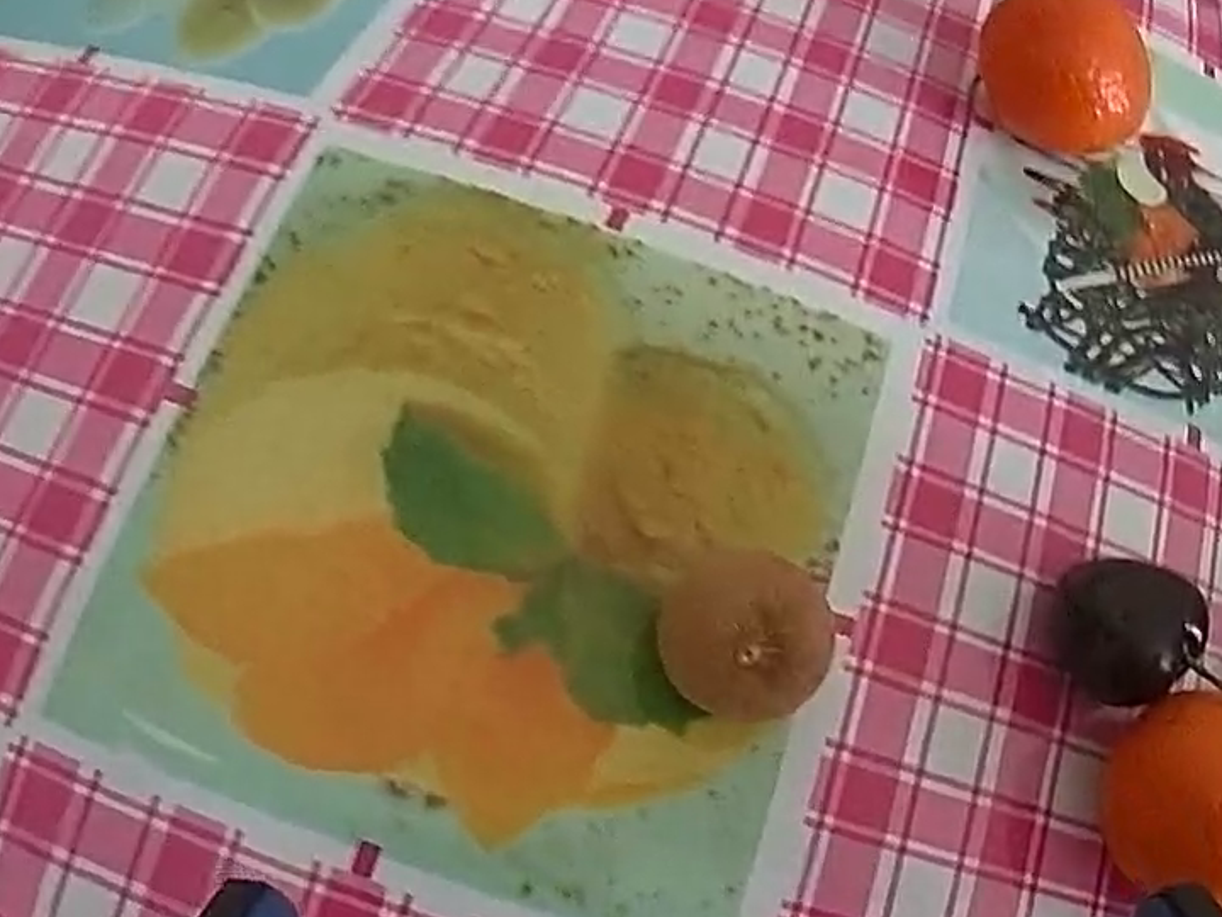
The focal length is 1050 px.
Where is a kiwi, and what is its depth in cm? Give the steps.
Location: (744, 629)
Edges: (655, 635), (835, 635)
Size in pixels = 835 - 655 = 180 px
Physical size ~ 2.6 cm
Distance = focal length * physical size / size in pixels = 1050 * 2.6 / 180 = 15.2 cm
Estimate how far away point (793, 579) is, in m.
0.148
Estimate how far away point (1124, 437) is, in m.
0.193
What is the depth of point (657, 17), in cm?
20.0
